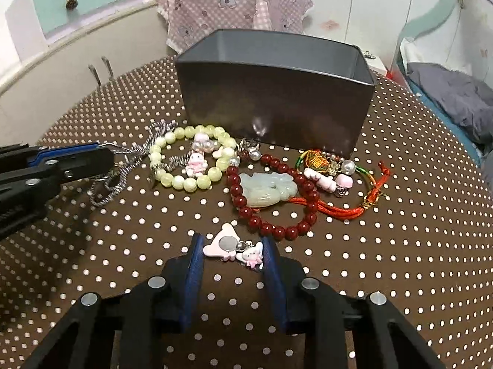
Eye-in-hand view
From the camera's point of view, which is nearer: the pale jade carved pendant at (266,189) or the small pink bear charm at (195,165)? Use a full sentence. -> Depth-wise, of the pale jade carved pendant at (266,189) and the small pink bear charm at (195,165), the nearer is the pale jade carved pendant.
